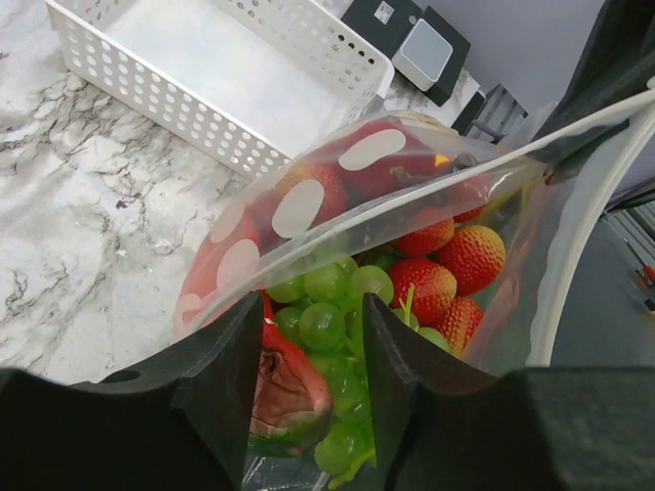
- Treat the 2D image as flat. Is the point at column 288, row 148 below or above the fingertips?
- In the 2D image, the point at column 288, row 148 is above the fingertips.
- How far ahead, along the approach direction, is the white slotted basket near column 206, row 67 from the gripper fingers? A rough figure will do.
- Around 37 cm to go.
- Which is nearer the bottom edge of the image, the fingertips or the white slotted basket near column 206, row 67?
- The fingertips are nearer the bottom of the image than the white slotted basket near column 206, row 67.
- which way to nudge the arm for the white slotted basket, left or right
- The answer is left.
